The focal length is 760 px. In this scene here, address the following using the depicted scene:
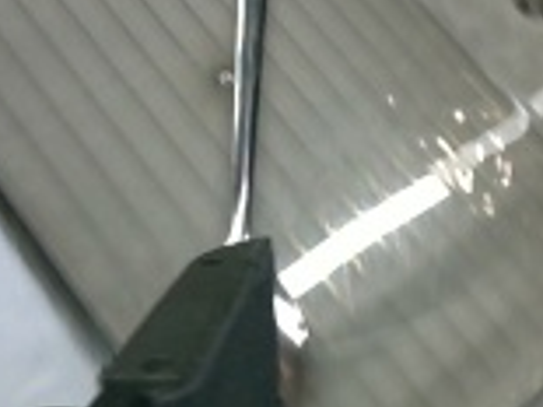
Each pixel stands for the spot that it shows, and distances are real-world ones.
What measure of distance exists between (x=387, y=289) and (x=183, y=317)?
0.136 metres

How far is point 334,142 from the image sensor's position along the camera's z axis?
0.232 metres

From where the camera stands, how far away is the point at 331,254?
0.216 m

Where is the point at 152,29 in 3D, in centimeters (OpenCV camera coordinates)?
(-3.4, -5.2, 24.4)

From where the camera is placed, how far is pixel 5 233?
0.215 meters

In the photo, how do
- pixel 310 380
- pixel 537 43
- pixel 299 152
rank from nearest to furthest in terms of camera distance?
pixel 310 380, pixel 299 152, pixel 537 43

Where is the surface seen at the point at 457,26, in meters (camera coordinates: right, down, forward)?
(0.063, -0.060, 0.255)

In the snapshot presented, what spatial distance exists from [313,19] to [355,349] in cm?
11.0

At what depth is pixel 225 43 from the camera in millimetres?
244

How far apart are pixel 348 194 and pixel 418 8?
0.076m

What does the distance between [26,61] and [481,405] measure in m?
0.161

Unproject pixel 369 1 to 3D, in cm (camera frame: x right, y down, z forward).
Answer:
(3.4, -6.7, 25.6)

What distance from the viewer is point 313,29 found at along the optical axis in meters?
0.249

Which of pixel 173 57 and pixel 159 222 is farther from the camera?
pixel 173 57

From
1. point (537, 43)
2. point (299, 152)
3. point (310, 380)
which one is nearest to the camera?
point (310, 380)

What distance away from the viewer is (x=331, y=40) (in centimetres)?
24.8

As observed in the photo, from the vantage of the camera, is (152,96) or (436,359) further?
(152,96)

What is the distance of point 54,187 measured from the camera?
21.8 cm

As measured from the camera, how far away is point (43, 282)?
0.686ft

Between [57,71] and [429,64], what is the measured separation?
11.2cm

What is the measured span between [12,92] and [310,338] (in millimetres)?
108

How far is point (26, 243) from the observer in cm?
21.3

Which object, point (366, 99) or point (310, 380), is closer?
point (310, 380)
